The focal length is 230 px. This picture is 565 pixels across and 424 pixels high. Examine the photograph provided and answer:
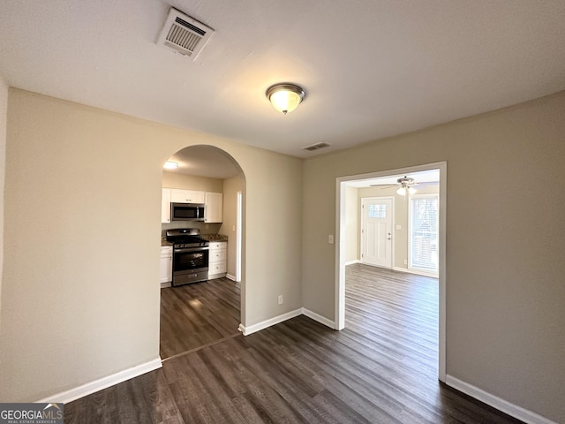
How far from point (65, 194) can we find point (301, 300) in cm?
318

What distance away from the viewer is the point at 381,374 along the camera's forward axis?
226 centimetres

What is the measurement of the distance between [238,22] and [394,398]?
2915 millimetres

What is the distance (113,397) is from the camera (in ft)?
6.29

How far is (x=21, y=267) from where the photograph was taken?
1.72 metres

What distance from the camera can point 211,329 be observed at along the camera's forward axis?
308cm

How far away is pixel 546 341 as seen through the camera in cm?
169

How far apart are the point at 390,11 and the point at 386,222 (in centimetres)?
647

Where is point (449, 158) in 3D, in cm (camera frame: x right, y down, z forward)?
(161, -51, 219)

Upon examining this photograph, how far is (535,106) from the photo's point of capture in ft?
5.73

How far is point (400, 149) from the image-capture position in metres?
2.56

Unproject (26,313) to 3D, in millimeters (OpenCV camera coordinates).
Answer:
(-1955, 771, 1732)

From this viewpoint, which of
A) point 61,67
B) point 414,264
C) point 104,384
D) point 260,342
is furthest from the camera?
point 414,264

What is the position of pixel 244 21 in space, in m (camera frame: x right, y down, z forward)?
(-0.18, -0.91, 1.09)

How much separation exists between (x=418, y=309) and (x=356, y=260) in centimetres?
369

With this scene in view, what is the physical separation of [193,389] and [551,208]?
127 inches

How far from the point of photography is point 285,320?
340 centimetres

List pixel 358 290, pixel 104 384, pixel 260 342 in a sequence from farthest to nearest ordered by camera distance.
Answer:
1. pixel 358 290
2. pixel 260 342
3. pixel 104 384

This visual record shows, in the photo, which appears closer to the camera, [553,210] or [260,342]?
[553,210]

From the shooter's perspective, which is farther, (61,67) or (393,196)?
(393,196)

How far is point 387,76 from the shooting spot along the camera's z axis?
1.49m

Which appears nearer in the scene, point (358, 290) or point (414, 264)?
point (358, 290)

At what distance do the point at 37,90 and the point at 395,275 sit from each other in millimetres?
6945
